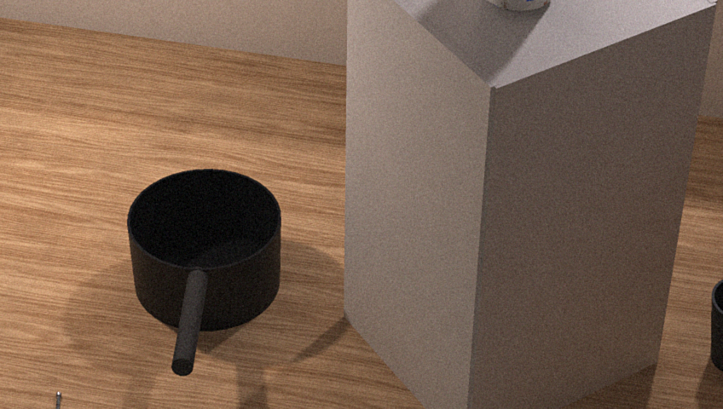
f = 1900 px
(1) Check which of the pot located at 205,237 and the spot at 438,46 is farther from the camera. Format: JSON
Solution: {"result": "pot located at 205,237"}
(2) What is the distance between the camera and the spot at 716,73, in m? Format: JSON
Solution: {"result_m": 2.36}
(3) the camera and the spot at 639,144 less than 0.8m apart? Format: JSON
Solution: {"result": false}
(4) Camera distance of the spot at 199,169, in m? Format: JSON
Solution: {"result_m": 2.16}
